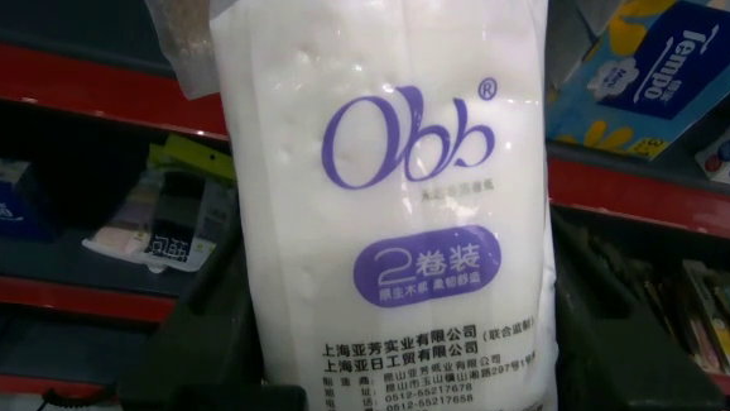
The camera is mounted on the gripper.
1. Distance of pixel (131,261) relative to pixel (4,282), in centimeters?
My estimate is 17.0 centimeters.
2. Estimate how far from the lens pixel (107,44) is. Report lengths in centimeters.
Around 30.1 centimeters.
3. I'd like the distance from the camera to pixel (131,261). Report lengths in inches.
Depth: 24.7 inches.
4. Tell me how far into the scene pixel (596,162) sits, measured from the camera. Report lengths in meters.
Close to 0.358 meters.
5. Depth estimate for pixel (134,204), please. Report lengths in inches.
Looks like 25.7 inches.
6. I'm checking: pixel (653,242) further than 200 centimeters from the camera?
No.
